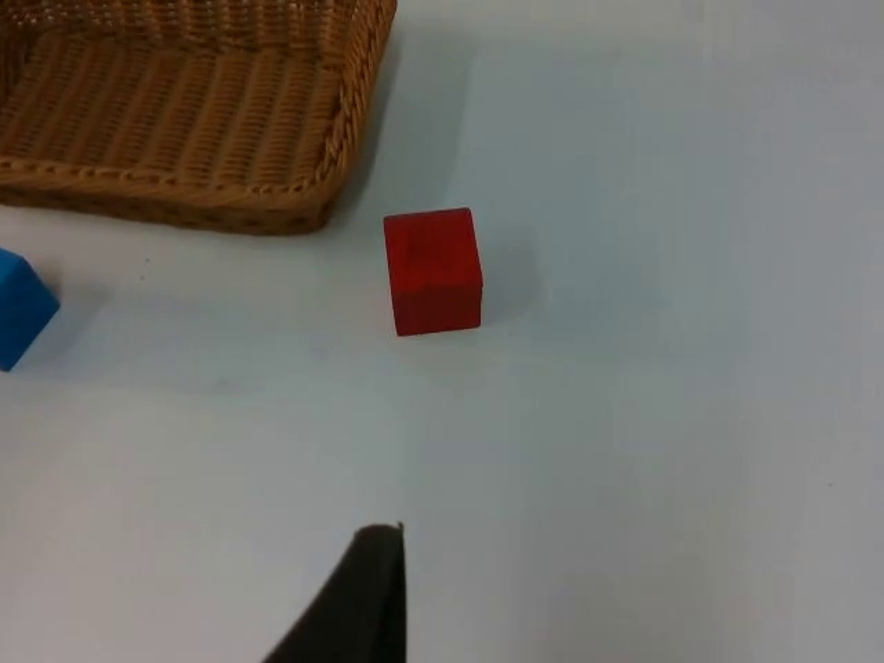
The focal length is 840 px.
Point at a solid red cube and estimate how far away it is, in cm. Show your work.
Location: (434, 265)
Opposite edges: (429, 213), (442, 330)
Size in the image = sqrt((442 - 429)^2 + (330 - 213)^2) = 118 px
Actual size ≈ 6.4 cm
Distance = focal length * actual size / size in the image = 840 * 6.4 / 118 = 45.6 cm
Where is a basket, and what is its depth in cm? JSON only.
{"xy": [191, 113], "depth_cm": 55.0}
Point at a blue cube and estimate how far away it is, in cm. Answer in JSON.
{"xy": [29, 304], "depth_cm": 46.6}
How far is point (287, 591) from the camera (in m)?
0.405
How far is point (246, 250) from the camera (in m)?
0.507
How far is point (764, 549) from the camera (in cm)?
40.9
